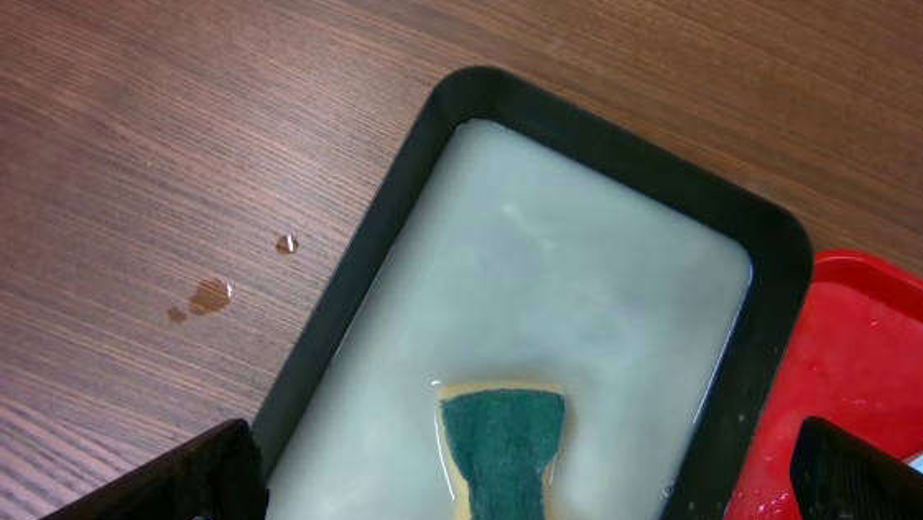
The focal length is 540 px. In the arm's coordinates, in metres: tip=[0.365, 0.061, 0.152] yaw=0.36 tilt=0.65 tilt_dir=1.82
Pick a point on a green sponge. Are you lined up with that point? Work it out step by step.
Green sponge: at (499, 415)
Spot straight below the gripper: (497, 398)
Offset right in the image ≈ 0.001 m
Offset up in the image ≈ -0.007 m
Image right, in the arm's axes = (cos(yaw), sin(yaw)) = (cos(0.36), sin(0.36)) = (0.936, 0.352)
Image up, in the arm's axes = (-sin(yaw), cos(yaw)) = (-0.352, 0.936)
Move = offset right * image right + offset up * image up = 0.001 * (0.936, 0.352) + (-0.007) * (-0.352, 0.936) = (0.003, -0.006) m
Target = tip + move = (0.365, 0.061) + (0.003, -0.006) = (0.368, 0.055) m
Length of the move = sqrt(0.003^2 + (-0.006)^2) = 0.007 m
Lined up (within 0.02 m)? 0.007 < 0.02, so yes
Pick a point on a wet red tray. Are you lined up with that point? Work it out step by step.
Wet red tray: at (909, 366)
Spot straight below the gripper: (497, 398)
Offset right in the image ≈ 0.214 m
Offset up in the image ≈ 0.014 m
Image right, in the arm's axes = (cos(yaw), sin(yaw)) = (cos(0.36), sin(0.36)) = (0.936, 0.352)
Image up, in the arm's axes = (-sin(yaw), cos(yaw)) = (-0.352, 0.936)
Move = offset right * image right + offset up * image up = 0.214 * (0.936, 0.352) + 0.014 * (-0.352, 0.936) = (0.195, 0.088) m
Target = tip + move = (0.365, 0.061) + (0.195, 0.088) = (0.560, 0.149) m
Length of the move = sqrt(0.195^2 + 0.088^2) = 0.214 m
Lined up (within 0.02 m)? 0.214 >= 0.02, so no
